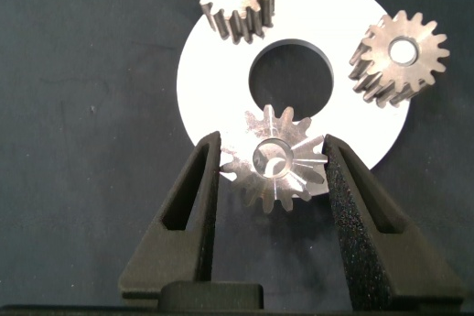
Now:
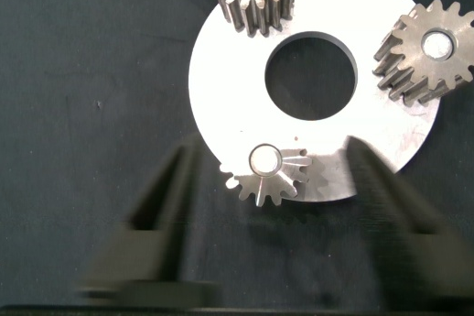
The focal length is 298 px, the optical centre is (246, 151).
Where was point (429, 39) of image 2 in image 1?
[395, 46]
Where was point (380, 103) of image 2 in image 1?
[356, 104]
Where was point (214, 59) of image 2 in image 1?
[201, 65]
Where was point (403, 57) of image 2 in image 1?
[372, 62]
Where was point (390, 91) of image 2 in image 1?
[364, 93]
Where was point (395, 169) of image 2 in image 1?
[370, 166]
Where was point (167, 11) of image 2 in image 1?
[157, 20]
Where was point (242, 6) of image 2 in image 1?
[226, 17]
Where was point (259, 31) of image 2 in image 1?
[243, 39]
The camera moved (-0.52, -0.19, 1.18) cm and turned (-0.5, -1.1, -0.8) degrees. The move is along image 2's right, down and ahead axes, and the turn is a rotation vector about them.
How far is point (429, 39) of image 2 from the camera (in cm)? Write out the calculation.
In image 1: (395, 46)
Lens distortion: small
Without the rotation = (395, 46) rotated by (0.5, 1.1, 0.8) degrees = (404, 44)
Disparity in x = 404 - 429 = -25 px
Pixels from centre = 404 - 246 = 158 px
Depth = (focal length * move right - pixels from centre * move ahead) / disparity = (298 * (-0.52) - 158 * 1.18) / (-25) = (-154.96 - 186.44) / (-25) = -341.4 / (-25) = 13.7 cm
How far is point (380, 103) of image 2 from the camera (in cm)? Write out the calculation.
In image 1: (356, 104)
Lens distortion: small
Without the rotation = (356, 104) rotated by (0.5, 1.1, 0.8) degrees = (363, 103)
Disparity in x = 363 - 380 = -17 px
Pixels from centre = 363 - 246 = 117 px
Depth = (focal length * move right - pixels from centre * move ahead) / disparity = (298 * (-0.52) - 117 * 1.18) / (-17) = (-154.96 - 138.06) / (-17) = -293.02 / (-17) = 17.2 cm
